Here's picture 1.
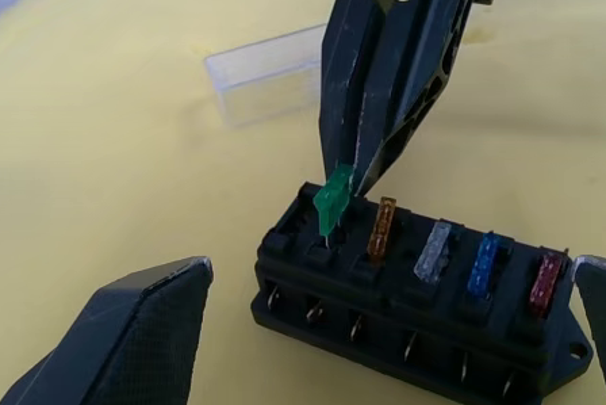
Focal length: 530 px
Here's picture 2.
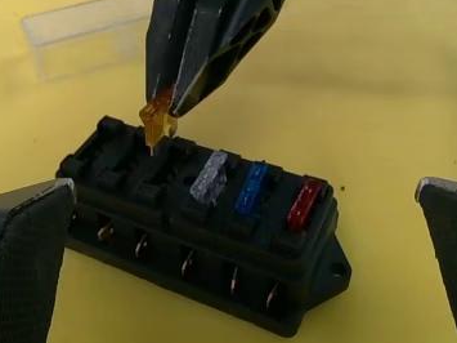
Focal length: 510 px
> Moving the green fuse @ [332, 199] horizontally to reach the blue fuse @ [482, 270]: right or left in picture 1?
Right.
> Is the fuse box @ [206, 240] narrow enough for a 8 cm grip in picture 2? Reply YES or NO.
YES.
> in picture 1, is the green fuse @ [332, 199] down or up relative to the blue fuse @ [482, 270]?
Up.
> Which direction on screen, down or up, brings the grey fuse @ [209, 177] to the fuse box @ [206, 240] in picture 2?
Down.
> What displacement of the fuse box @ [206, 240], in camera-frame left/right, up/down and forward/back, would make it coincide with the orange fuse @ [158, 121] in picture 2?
Left: 1.4 cm, up: 3.6 cm and back: 0.8 cm.
